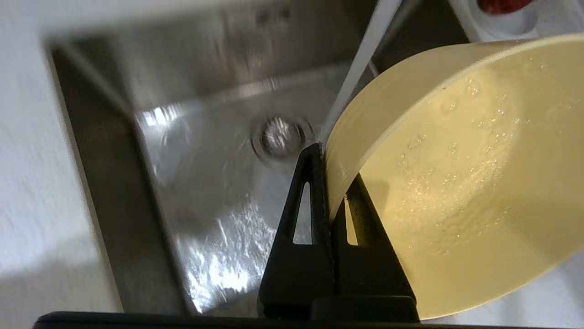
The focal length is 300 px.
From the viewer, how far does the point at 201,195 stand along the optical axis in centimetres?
50.8

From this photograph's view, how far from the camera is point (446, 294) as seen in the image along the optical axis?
148mm

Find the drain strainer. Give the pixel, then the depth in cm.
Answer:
(279, 136), 55.1 cm

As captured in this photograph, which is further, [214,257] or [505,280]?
[214,257]

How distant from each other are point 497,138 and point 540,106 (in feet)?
0.077

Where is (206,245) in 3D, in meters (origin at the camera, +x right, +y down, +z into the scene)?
(-0.145, 0.130, 0.493)

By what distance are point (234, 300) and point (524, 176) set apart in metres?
0.442

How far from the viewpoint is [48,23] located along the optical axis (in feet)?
1.036

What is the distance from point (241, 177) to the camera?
1.724 ft

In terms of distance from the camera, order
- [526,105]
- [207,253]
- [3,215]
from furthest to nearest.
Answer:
1. [207,253]
2. [3,215]
3. [526,105]

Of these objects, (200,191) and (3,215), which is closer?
(3,215)

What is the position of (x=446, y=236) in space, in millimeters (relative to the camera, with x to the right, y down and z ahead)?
(86, 38, 165)

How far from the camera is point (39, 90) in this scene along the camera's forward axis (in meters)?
0.293

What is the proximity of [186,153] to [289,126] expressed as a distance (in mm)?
191

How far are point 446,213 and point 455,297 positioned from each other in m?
0.045

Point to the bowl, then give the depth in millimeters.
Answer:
[456, 182], 164 millimeters

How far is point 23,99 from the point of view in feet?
0.943

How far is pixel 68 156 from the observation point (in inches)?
11.10

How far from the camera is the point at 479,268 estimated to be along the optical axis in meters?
0.151
